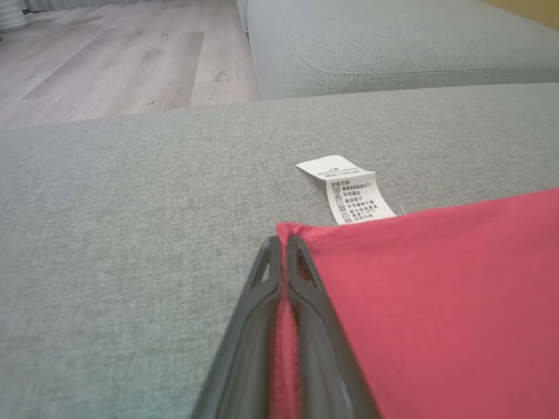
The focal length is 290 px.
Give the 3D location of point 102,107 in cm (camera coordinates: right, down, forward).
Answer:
(-67.0, -38.7, 108.3)

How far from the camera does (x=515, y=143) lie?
0.163 metres

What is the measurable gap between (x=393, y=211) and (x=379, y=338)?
0.059m

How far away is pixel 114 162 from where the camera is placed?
0.556 ft

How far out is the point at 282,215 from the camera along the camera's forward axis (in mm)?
127

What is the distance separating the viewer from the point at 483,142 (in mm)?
164

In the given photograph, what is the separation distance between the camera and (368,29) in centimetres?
45.3

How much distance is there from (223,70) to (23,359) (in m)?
1.432

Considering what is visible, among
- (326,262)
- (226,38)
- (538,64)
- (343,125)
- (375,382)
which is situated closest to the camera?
(375,382)

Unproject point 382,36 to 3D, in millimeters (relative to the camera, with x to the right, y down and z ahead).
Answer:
(158, -264, 437)

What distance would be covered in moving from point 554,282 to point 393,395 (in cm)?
7.4

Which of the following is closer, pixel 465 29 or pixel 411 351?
pixel 411 351

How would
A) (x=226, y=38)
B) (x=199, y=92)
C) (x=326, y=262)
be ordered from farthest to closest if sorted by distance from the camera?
(x=226, y=38)
(x=199, y=92)
(x=326, y=262)

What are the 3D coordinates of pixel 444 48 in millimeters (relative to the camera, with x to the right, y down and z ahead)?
(245, -240, 420)

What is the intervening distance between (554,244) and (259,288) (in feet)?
0.387

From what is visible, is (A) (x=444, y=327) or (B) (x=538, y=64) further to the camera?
(B) (x=538, y=64)

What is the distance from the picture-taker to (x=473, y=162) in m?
0.149

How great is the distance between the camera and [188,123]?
205 millimetres

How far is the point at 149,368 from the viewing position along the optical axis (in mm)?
84

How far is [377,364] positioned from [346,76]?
402mm

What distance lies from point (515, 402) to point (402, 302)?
38 mm

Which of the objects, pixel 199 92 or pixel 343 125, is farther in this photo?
pixel 199 92

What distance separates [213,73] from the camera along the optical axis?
1311 millimetres
